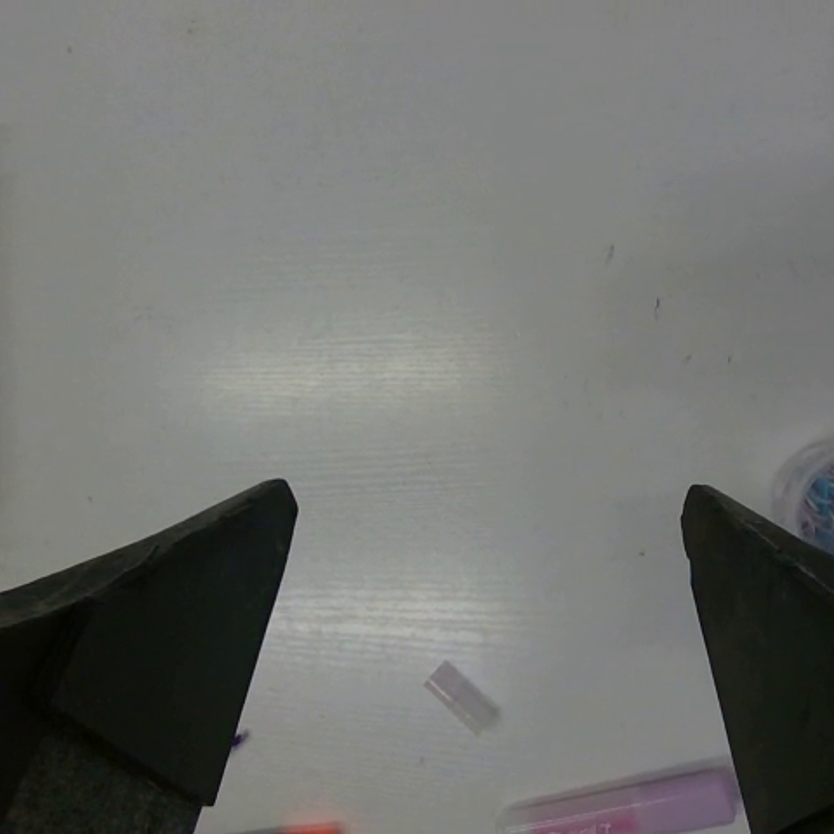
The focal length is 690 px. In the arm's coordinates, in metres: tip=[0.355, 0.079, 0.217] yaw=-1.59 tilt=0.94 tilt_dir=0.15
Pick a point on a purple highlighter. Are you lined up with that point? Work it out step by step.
Purple highlighter: at (697, 800)
Going straight down, the gripper lands at: (592, 467)
Offset right in the picture: about 0.051 m
Offset up in the picture: about -0.159 m
Picture right, in the arm's axes = (cos(yaw), sin(yaw)) = (cos(-1.59), sin(-1.59)) = (-0.019, -1.000)
Picture up, in the arm's axes = (-sin(yaw), cos(yaw)) = (1.000, -0.019)
Move = offset right * picture right + offset up * picture up = 0.051 * (-0.019, -1.000) + (-0.159) * (1.000, -0.019) = (-0.160, -0.048) m
Target = tip + move = (0.355, 0.079) + (-0.160, -0.048) = (0.195, 0.031) m
Distance to move = sqrt((-0.160)^2 + (-0.048)^2) = 0.167 m
Lined up (within 0.02 m)? 0.167 >= 0.02, so no
